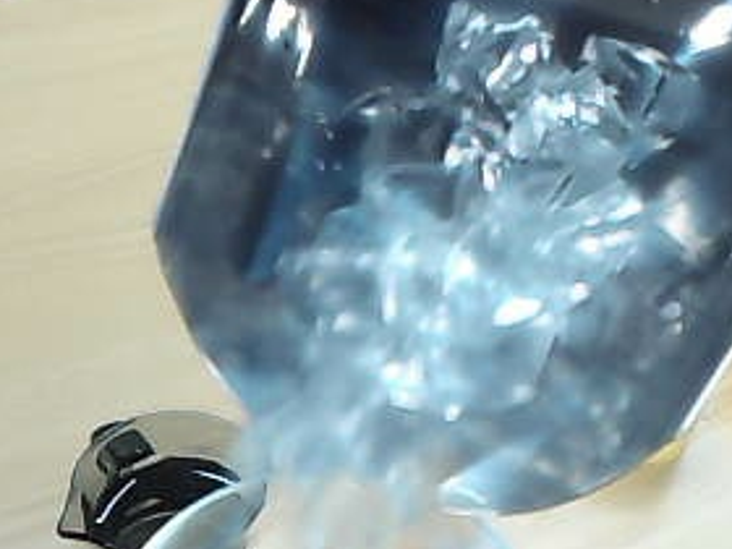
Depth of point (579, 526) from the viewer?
Estimated at 44.1 centimetres.
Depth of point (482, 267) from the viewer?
Estimated at 20.5 centimetres.
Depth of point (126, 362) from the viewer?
Estimated at 48.2 centimetres.
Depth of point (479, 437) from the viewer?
Estimated at 18.8 centimetres.
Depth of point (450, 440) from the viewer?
Estimated at 18.6 centimetres.
